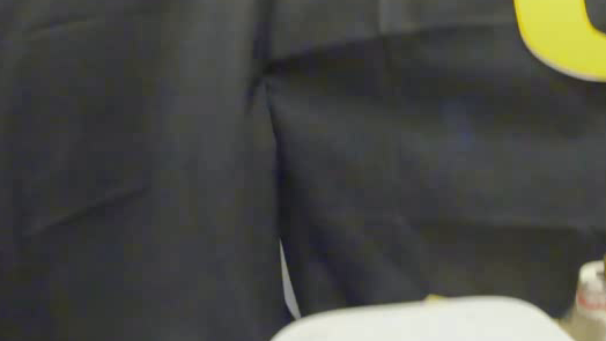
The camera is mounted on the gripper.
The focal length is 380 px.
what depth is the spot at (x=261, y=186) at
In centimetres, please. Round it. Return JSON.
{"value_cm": 83}
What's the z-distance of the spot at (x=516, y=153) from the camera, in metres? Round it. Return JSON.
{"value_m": 0.52}
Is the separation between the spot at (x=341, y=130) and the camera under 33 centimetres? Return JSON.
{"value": false}
